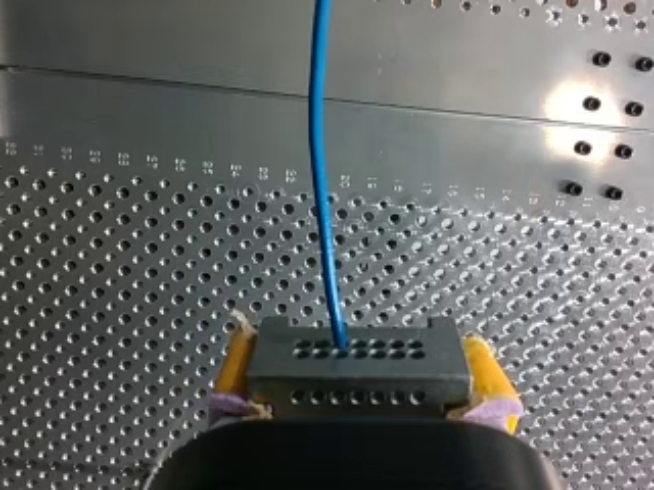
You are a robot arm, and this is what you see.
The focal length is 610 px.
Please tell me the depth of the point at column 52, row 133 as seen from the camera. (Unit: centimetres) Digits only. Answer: 44.8
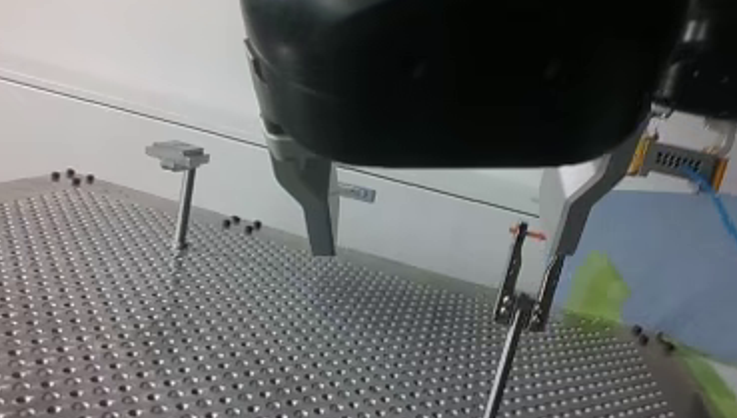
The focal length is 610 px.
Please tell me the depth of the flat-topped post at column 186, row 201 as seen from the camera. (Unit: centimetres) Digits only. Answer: 66.3
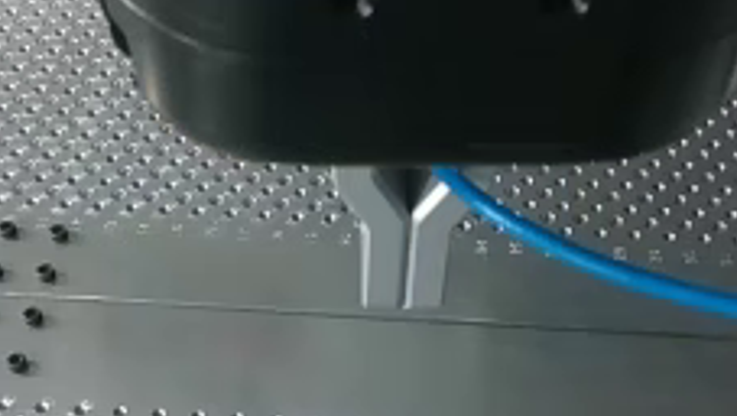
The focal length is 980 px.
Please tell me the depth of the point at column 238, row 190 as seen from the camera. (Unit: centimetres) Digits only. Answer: 60.4
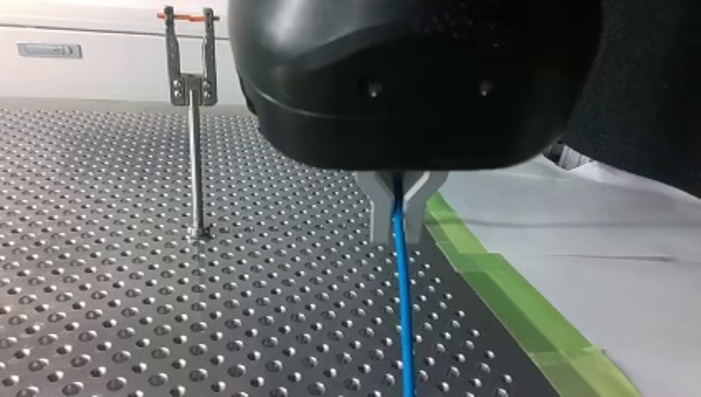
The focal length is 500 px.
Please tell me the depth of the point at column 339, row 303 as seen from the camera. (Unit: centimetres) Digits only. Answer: 34.2
